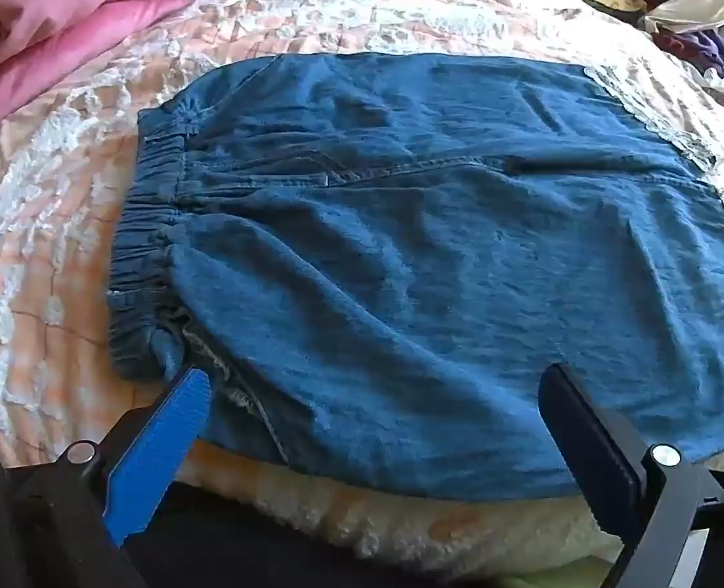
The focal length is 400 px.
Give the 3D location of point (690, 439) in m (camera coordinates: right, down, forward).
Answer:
(0.188, 0.090, 0.165)

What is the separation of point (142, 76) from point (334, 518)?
386 millimetres

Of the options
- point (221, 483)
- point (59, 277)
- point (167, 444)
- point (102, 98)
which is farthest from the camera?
point (102, 98)

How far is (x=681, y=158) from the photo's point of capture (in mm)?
277

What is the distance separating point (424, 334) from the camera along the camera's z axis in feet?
0.620

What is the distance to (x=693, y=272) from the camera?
209mm

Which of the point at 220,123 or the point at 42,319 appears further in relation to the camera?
the point at 220,123

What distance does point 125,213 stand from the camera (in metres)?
0.198

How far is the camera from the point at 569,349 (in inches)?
7.41

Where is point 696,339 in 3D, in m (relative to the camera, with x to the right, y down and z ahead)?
(0.205, 0.034, 0.187)

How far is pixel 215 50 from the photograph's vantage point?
32.1 centimetres

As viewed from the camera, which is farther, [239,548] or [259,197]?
[259,197]

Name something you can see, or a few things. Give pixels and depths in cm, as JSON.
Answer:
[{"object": "gathered elastic waistband", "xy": [149, 234], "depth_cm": 18.8}, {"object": "blue denim pants", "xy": [437, 260], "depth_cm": 20.5}]

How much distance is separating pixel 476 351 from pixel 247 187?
149 millimetres

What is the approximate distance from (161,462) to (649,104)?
558mm

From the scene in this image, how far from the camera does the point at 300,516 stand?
176 millimetres

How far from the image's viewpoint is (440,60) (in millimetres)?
328

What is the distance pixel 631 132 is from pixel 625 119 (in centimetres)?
3.5
